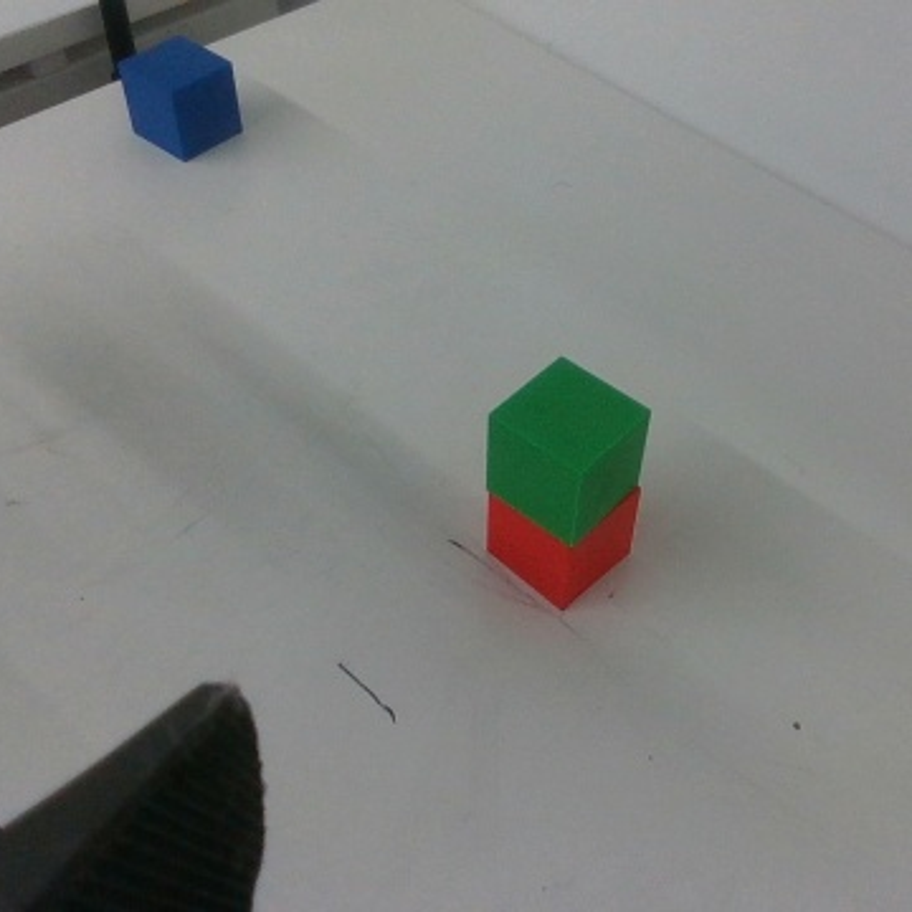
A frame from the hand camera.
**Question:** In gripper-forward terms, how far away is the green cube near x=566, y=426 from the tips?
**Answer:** 0.347 metres.

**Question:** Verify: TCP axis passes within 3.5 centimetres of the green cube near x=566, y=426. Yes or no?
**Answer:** No.

